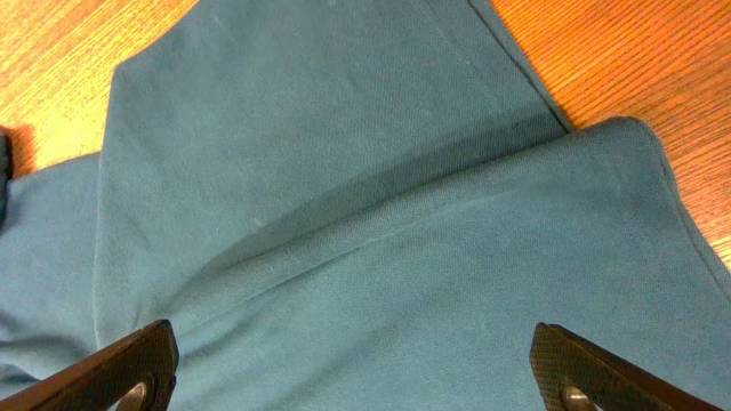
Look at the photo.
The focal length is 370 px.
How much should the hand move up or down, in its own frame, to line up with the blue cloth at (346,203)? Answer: 0.027 m down
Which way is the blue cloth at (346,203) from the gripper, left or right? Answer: left
